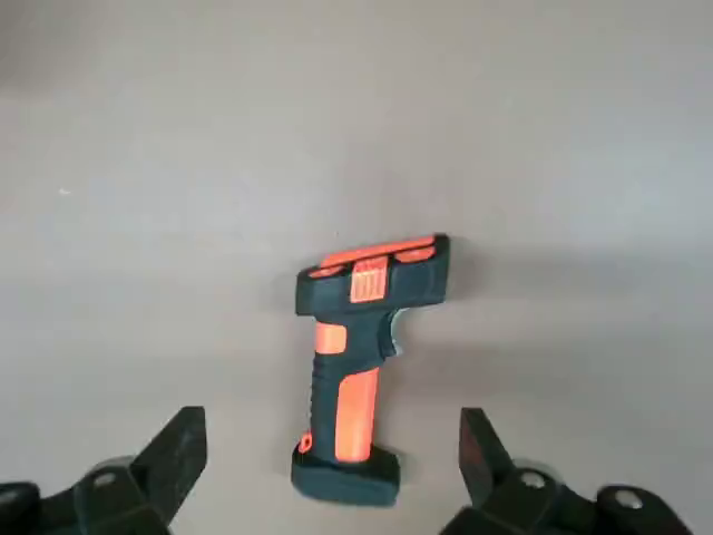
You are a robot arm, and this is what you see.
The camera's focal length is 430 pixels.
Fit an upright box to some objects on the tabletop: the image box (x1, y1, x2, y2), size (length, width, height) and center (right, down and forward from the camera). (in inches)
black orange toy drill: [292, 234, 450, 506]; [7.5, 3.5, 2.8]; [0.0, 2.7, 11.8] in

